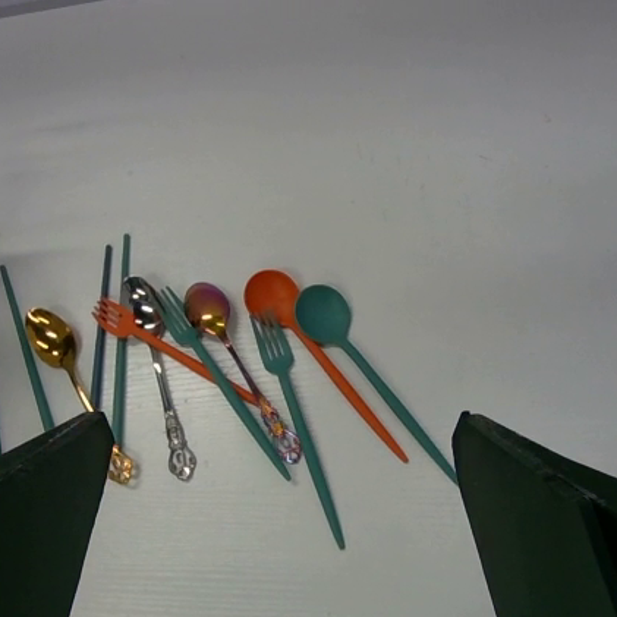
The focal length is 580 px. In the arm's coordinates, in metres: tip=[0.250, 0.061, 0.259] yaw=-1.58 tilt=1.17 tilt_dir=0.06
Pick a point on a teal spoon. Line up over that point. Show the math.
Teal spoon: at (323, 311)
Going straight down, the gripper lands at: (349, 492)
Gap right in the picture ~ -0.014 m
Gap up in the picture ~ 0.130 m
Picture right, in the arm's axes = (cos(yaw), sin(yaw)) = (cos(-1.58), sin(-1.58)) = (-0.009, -1.000)
Picture up, in the arm's axes = (-sin(yaw), cos(yaw)) = (1.000, -0.009)
Move = gap right * picture right + gap up * picture up = -0.014 * (-0.009, -1.000) + 0.130 * (1.000, -0.009) = (0.130, 0.013) m
New position = tip + move = (0.250, 0.061) + (0.130, 0.013) = (0.380, 0.074) m
Length of the move = sqrt(0.130**2 + 0.013**2) = 0.131 m
Lined up before moving (within 0.02 m)? 0.131 >= 0.02, so no
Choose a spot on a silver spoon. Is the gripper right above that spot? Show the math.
Silver spoon: at (147, 318)
Going straight down, the gripper lands at: (349, 492)
Gap right in the picture ~ -0.150 m
Gap up in the picture ~ 0.131 m
Picture right, in the arm's axes = (cos(yaw), sin(yaw)) = (cos(-1.58), sin(-1.58)) = (-0.009, -1.000)
Picture up, in the arm's axes = (-sin(yaw), cos(yaw)) = (1.000, -0.009)
Move = gap right * picture right + gap up * picture up = -0.150 * (-0.009, -1.000) + 0.131 * (1.000, -0.009) = (0.132, 0.149) m
New position = tip + move = (0.250, 0.061) + (0.132, 0.149) = (0.382, 0.210) m
Length of the move = sqrt(0.132**2 + 0.149**2) = 0.199 m
Lined up (within 0.02 m)? 0.199 >= 0.02, so no
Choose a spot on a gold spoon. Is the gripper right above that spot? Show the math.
Gold spoon: at (50, 336)
Going straight down, the gripper lands at: (349, 492)
Gap right in the picture ~ -0.229 m
Gap up in the picture ~ 0.120 m
Picture right, in the arm's axes = (cos(yaw), sin(yaw)) = (cos(-1.58), sin(-1.58)) = (-0.009, -1.000)
Picture up, in the arm's axes = (-sin(yaw), cos(yaw)) = (1.000, -0.009)
Move = gap right * picture right + gap up * picture up = -0.229 * (-0.009, -1.000) + 0.120 * (1.000, -0.009) = (0.122, 0.228) m
New position = tip + move = (0.250, 0.061) + (0.122, 0.228) = (0.372, 0.289) m
Length of the move = sqrt(0.122**2 + 0.228**2) = 0.259 m
Lined up (within 0.02 m)? 0.259 >= 0.02, so no
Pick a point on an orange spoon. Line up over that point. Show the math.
Orange spoon: at (271, 292)
Going straight down, the gripper lands at: (349, 492)
Gap right in the picture ~ -0.052 m
Gap up in the picture ~ 0.147 m
Picture right, in the arm's axes = (cos(yaw), sin(yaw)) = (cos(-1.58), sin(-1.58)) = (-0.009, -1.000)
Picture up, in the arm's axes = (-sin(yaw), cos(yaw)) = (1.000, -0.009)
Move = gap right * picture right + gap up * picture up = -0.052 * (-0.009, -1.000) + 0.147 * (1.000, -0.009) = (0.147, 0.051) m
New position = tip + move = (0.250, 0.061) + (0.147, 0.051) = (0.397, 0.112) m
Length of the move = sqrt(0.147**2 + 0.051**2) = 0.156 m
Lined up before moving (within 0.02 m)? 0.156 >= 0.02, so no
